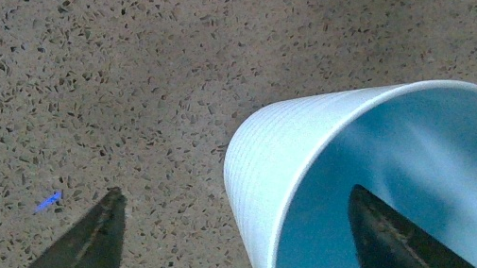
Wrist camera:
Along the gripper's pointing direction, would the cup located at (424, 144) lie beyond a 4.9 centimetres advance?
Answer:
No.
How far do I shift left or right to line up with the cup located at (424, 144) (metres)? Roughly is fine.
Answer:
Right by 0.06 metres.
